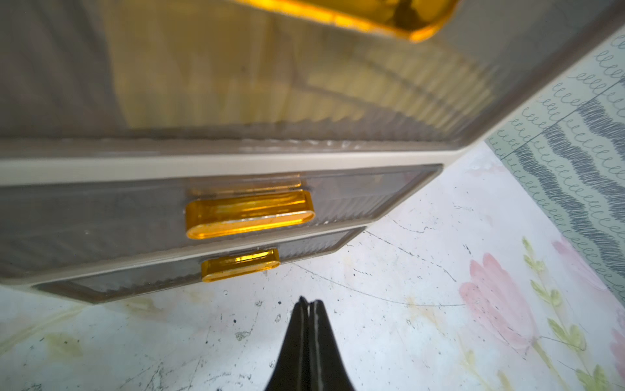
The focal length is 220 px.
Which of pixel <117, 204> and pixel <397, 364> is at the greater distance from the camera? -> pixel <397, 364>
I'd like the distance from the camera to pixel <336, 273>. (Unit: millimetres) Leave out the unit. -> 227
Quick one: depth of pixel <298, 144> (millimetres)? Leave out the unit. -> 68
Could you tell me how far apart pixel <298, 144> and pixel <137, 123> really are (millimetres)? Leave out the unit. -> 40
